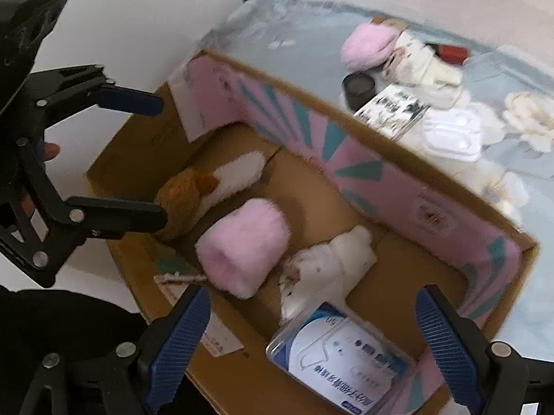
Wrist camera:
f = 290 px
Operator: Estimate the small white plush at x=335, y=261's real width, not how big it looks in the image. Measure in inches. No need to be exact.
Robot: Something like 2 inches.
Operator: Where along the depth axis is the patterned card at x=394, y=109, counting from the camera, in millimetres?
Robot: 277 millimetres.
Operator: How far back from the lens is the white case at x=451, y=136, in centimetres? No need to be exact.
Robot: Looks like 26 centimetres.
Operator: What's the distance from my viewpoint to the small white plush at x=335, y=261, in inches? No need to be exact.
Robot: Close to 8 inches.
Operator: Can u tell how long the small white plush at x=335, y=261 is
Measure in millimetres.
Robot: It's about 79 millimetres long.
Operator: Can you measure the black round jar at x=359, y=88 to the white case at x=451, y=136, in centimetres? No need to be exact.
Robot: The distance is about 11 centimetres.
